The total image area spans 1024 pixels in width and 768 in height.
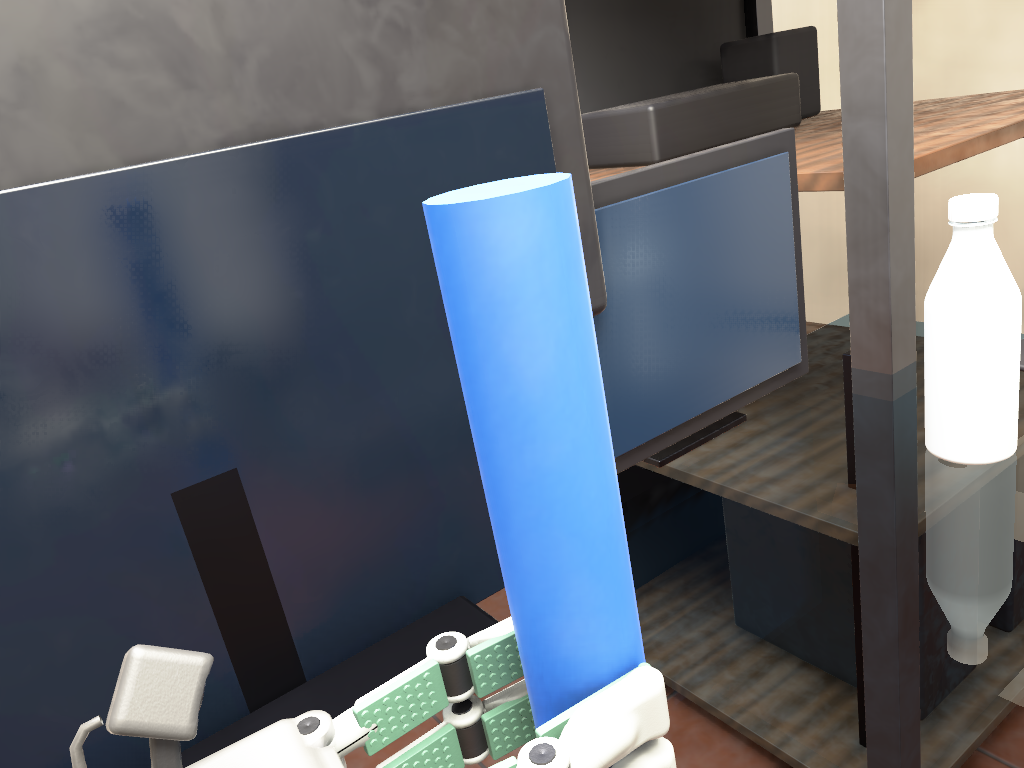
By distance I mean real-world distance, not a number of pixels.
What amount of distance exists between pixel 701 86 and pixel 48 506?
58.31 inches

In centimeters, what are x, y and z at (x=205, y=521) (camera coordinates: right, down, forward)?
(-18.5, 8.3, 48.5)

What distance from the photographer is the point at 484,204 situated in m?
0.213

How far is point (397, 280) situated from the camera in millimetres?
531

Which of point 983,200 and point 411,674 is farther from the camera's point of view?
point 983,200

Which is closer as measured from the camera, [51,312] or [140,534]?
[51,312]

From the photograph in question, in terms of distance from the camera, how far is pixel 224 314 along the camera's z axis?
1.542 feet

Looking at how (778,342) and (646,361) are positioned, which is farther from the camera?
(778,342)

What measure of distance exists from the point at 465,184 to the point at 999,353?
0.443m

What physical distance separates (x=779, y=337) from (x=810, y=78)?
896 mm

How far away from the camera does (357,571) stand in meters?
0.552

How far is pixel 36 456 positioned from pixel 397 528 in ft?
0.753

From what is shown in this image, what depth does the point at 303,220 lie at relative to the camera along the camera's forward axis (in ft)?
1.598

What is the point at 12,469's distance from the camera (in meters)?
0.421

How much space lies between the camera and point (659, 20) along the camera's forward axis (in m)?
1.509

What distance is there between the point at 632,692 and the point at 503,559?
0.060 meters

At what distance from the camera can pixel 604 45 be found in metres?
1.446

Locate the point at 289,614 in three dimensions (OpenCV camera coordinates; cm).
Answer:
(-14.6, 15.2, 52.8)

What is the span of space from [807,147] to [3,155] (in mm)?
990

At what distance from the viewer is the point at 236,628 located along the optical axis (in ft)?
1.669

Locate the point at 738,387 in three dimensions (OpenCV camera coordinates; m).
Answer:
(0.226, 0.004, 0.803)

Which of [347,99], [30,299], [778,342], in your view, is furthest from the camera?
[778,342]

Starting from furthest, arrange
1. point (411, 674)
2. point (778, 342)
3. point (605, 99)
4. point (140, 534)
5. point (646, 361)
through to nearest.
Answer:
point (605, 99), point (778, 342), point (646, 361), point (140, 534), point (411, 674)
